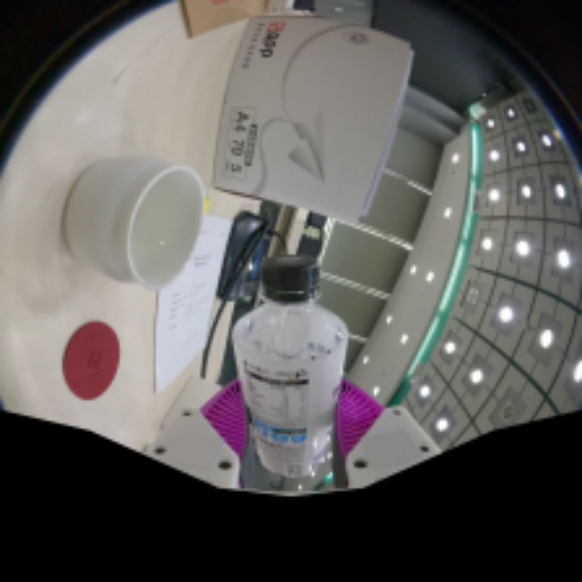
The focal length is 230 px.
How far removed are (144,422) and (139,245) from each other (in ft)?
1.000

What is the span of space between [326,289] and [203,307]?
16.977 feet

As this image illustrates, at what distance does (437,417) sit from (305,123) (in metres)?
3.073

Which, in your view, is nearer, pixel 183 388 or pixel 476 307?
pixel 183 388

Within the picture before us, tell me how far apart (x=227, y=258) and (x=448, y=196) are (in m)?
4.517

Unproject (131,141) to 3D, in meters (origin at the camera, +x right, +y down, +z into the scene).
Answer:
(-0.138, -0.127, 0.120)

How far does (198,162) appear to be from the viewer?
0.795 feet

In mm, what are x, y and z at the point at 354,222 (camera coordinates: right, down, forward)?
(82, -89, 284)

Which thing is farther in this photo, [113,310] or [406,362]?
[406,362]

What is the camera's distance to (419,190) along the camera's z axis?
4177 mm

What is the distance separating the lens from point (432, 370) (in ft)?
8.527

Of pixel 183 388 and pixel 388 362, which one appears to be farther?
pixel 388 362

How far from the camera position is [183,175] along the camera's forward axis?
123 millimetres

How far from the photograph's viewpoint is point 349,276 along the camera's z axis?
5277 millimetres

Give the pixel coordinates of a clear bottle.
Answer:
(284, 370)

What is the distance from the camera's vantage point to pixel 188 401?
398 mm

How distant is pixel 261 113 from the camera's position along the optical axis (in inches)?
8.58

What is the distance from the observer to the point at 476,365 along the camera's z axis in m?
1.738
